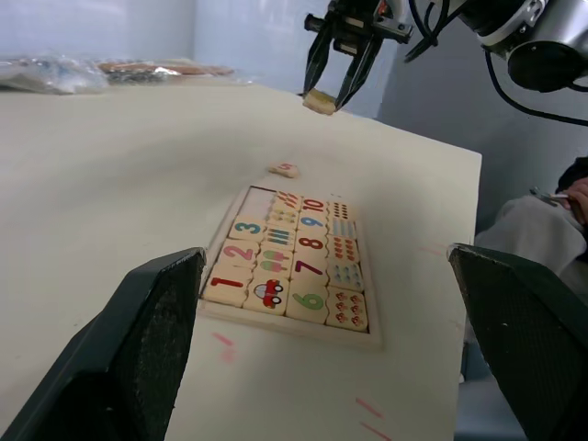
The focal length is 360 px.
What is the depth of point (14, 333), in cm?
18.1
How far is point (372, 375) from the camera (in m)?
0.210
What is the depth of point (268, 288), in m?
0.250
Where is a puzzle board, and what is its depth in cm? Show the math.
Pixel: (287, 271)
Opposite edges: (210, 247), (370, 278)
Size in the image = sqrt((370 - 210)^2 + (278 - 247)^2) = 163 px
True size ≈ 12.8 cm
Depth = focal length * true size / size in the image = 360 * 12.8 / 163 = 28.3 cm
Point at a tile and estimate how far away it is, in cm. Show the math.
Pixel: (237, 253)
Opposite edges: (221, 250), (255, 255)
Size in the image = sqrt((255 - 221)^2 + (255 - 250)^2) = 34 px
True size ≈ 2.7 cm
Depth = focal length * true size / size in the image = 360 * 2.7 / 34 = 28.6 cm
